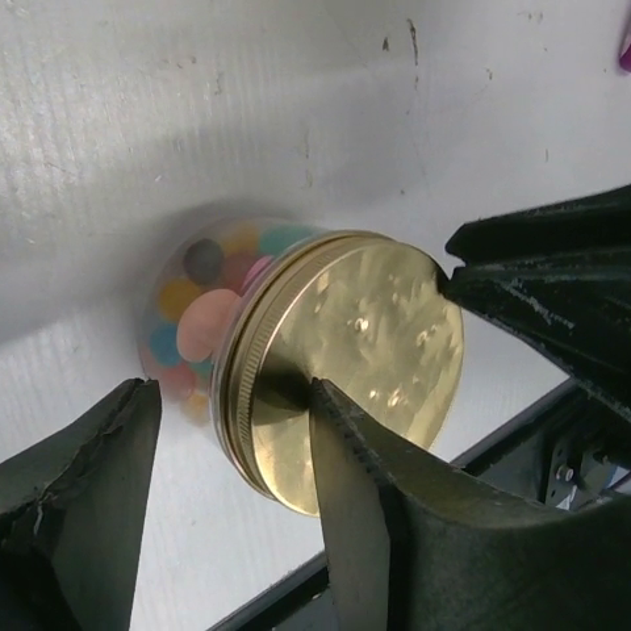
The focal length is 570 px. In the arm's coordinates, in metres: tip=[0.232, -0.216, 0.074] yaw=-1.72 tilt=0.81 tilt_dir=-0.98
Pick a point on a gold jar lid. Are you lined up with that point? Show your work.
Gold jar lid: at (350, 321)
Going straight down, the gripper lands at: (238, 393)
Offset right in the picture ~ 0.029 m
Offset up in the picture ~ 0.017 m
Picture right, in the arm's axes = (cos(yaw), sin(yaw)) = (cos(-1.72), sin(-1.72)) = (-0.149, -0.989)
Picture up, in the arm's axes = (-sin(yaw), cos(yaw)) = (0.989, -0.149)
Move = offset right * picture right + offset up * picture up = 0.029 * (-0.149, -0.989) + 0.017 * (0.989, -0.149) = (0.012, -0.031) m
Goal = tip + move = (0.232, -0.216) + (0.012, -0.031) = (0.244, -0.247) m
Distance to move = sqrt(0.012**2 + (-0.031)**2) = 0.033 m
Lined up (within 0.02 m)? 0.033 >= 0.02, so no
